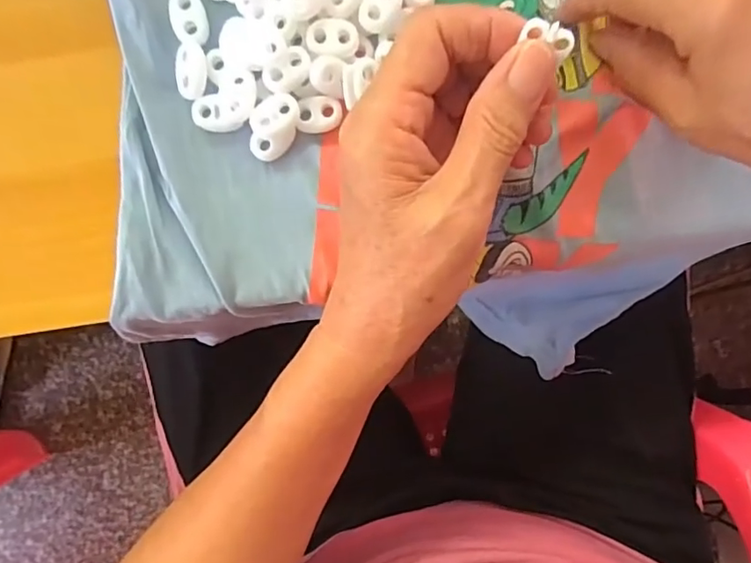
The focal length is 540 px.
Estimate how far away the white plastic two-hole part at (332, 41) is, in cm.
23.5
